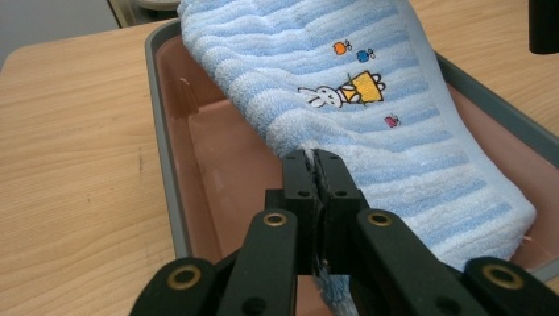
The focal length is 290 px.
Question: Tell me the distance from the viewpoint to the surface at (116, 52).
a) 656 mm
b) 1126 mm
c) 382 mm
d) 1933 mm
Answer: c

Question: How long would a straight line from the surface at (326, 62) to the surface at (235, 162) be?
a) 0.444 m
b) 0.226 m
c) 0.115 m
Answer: c

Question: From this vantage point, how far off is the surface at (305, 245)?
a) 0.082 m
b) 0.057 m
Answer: a

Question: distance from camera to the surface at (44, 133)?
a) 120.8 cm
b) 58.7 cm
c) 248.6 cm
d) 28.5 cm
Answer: d

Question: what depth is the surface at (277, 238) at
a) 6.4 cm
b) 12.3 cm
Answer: a

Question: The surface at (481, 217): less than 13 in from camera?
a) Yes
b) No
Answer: a

